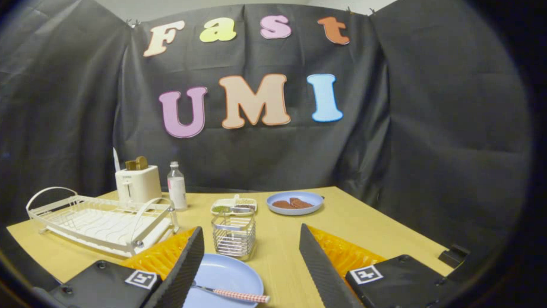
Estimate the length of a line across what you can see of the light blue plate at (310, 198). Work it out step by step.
Real size ≈ 19.4 cm
Opposite edges: (266, 203), (322, 203)
Size in pixels = 322 - 266 = 56 px
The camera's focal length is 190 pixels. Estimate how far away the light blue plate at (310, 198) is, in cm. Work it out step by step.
Distance from the camera = focal length · real size / size in pixels = 190 · 19.4 / 56 = 65.8 cm
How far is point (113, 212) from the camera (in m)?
0.53
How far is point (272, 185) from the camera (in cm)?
99.1
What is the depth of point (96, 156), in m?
0.85
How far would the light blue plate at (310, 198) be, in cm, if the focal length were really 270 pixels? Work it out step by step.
Distance from the camera = focal length · real size / size in pixels = 270 · 19.4 / 56 = 93.5 cm
